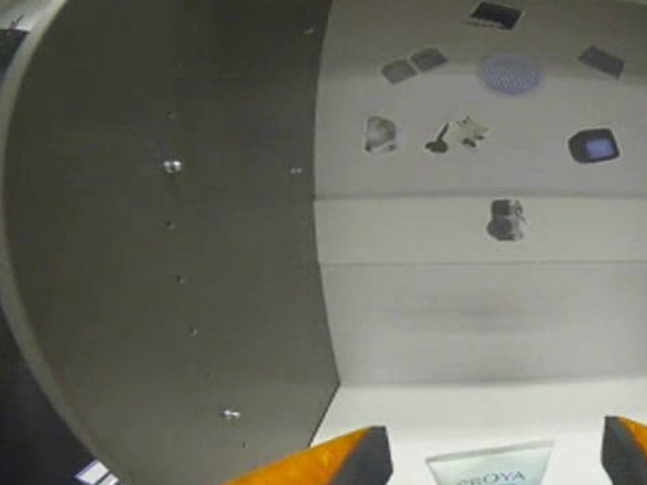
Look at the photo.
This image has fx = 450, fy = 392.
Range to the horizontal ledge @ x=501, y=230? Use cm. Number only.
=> 39.8
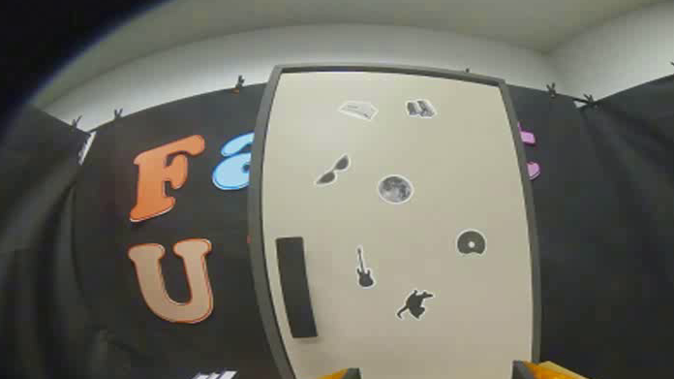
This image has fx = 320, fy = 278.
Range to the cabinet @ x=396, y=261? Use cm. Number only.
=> 34.8
